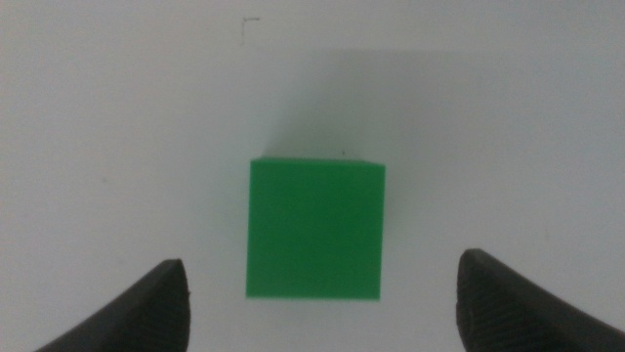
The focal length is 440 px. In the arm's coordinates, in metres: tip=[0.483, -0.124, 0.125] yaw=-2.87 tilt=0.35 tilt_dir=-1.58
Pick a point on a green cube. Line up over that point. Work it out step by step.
Green cube: pixel (315, 197)
Where the gripper would land: (312, 257)
Offset right in the picture ≈ 0.002 m
Offset up in the picture ≈ 0.022 m
Picture right, in the arm's axes = (cos(yaw), sin(yaw)) = (cos(-2.87), sin(-2.87)) = (-0.963, -0.268)
Picture up, in the arm's axes = (-sin(yaw), cos(yaw)) = (0.268, -0.963)
Move = offset right × picture right + offset up × picture up = 0.002 × (-0.963, -0.268) + 0.022 × (0.268, -0.963) = (0.004, -0.022) m
New position = tip + move = (0.483, -0.124) + (0.004, -0.022) = (0.487, -0.146) m
Length of the move = √(0.004² + (-0.022)²) = 0.022 m
Lined up to begin with (within 0.02 m)? 0.022 ≥ 0.02, so no
